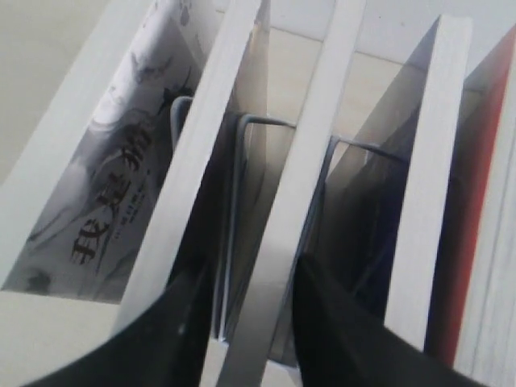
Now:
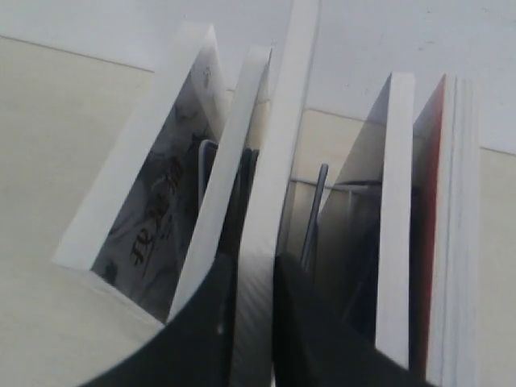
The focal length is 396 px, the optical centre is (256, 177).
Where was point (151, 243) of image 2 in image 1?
[106, 232]
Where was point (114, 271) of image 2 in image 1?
[46, 279]
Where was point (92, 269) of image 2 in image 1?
[5, 288]
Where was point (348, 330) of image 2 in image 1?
on the gripper
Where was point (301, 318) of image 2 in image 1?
on the gripper
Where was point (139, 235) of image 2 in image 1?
[83, 230]
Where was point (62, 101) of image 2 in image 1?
[49, 22]
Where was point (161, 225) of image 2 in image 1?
[120, 209]
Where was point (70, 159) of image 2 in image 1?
[58, 92]
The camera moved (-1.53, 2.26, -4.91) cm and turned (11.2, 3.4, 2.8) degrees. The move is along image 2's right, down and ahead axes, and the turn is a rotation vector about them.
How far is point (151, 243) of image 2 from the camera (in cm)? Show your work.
Match in image 1: (106, 232)
Lens distortion: small
Without the rotation = (106, 232) rotated by (-11.2, -3.4, -2.8) degrees = (75, 325)
Disparity in y = 325 - 243 = 82 px
Pixels from centre = 325 - 177 = 148 px
Depth = (focal length * move down - pixels from centre * move ahead) / disparity = (396 * 2.26 - 148 * (-4.91)) / 82 = (894.96 - (-726.68)) / 82 = 1621.64 / 82 = 19.8 cm
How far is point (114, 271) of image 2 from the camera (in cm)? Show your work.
Match in image 1: (46, 279)
Lens distortion: small
Without the rotation = (46, 279) rotated by (-11.2, -3.4, -2.8) degrees = (5, 385)
Disparity in y = 385 - 271 = 114 px
Pixels from centre = 385 - 177 = 208 px
Depth = (focal length * move down - pixels from centre * move ahead) / disparity = (396 * 2.26 - 208 * (-4.91)) / 114 = (894.96 - (-1021.28)) / 114 = 1916.24 / 114 = 16.8 cm
